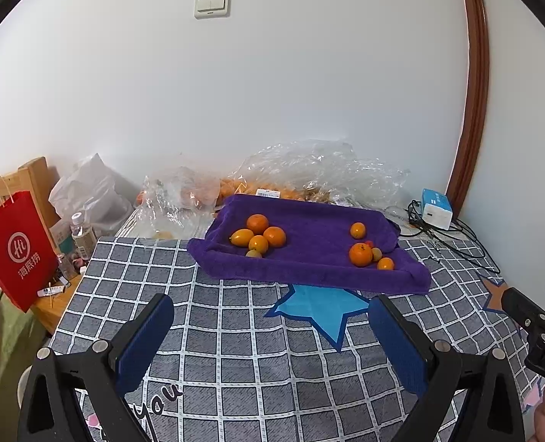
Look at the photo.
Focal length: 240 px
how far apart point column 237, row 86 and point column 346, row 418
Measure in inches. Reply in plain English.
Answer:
Straight-line distance, point column 237, row 86 to point column 346, row 418: 26.1 inches.
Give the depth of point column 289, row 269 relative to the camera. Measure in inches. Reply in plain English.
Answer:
Measured from the camera, point column 289, row 269 is 13.4 inches away.
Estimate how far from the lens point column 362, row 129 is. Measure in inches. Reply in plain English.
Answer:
Point column 362, row 129 lies at roughly 22.6 inches from the camera.
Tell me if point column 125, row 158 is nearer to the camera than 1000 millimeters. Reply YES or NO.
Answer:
YES
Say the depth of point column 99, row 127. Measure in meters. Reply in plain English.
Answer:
Point column 99, row 127 sits 0.528 meters from the camera.
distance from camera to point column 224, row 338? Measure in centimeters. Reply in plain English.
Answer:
From the lens, point column 224, row 338 is about 26.2 centimeters away.
